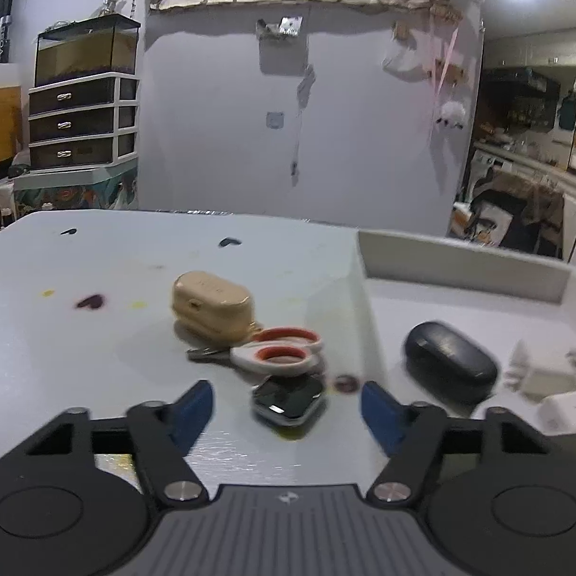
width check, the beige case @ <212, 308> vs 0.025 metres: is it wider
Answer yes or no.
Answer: yes
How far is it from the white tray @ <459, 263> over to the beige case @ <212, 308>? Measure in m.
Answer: 0.287 metres
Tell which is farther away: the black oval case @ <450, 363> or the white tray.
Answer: the white tray
